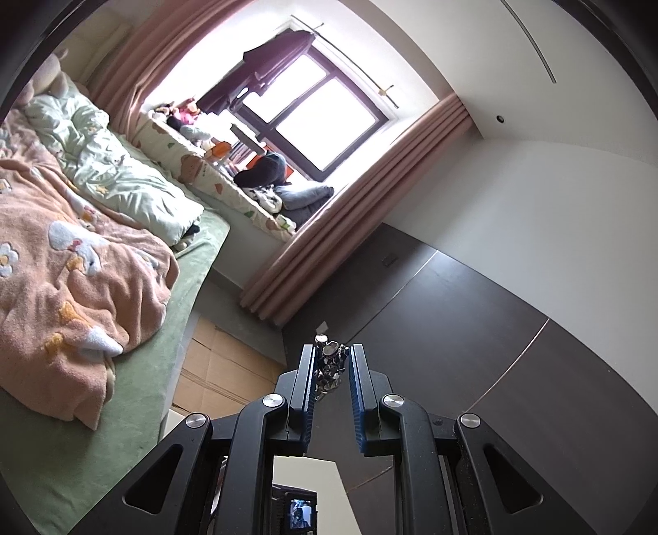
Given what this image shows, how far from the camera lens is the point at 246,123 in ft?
6.96

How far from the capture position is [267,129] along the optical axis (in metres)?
2.20

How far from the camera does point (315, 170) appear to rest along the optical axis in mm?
2536

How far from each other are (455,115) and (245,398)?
243.3 centimetres

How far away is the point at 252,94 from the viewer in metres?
1.95

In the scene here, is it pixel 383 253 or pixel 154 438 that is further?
pixel 383 253

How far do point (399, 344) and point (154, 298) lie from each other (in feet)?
3.27

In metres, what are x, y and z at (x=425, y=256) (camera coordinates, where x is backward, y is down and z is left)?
(-1.350, -0.169, -0.530)

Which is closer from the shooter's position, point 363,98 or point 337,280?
point 337,280

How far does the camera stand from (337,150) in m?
2.53

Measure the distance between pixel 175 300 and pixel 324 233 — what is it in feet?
4.00

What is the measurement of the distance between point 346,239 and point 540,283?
1.30m

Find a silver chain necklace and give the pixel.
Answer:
(329, 366)

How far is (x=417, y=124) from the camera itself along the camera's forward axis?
1514 millimetres

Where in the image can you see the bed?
[82,268]

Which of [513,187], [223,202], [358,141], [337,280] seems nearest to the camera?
[513,187]

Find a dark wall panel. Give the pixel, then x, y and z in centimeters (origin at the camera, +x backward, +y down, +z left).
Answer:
[473,329], at (-88.4, 17.3, -56.6)

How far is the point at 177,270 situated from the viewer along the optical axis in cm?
62.8

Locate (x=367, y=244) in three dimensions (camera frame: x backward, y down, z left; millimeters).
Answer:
(-1884, -314, -278)

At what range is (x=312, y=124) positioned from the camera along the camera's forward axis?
2.32 metres
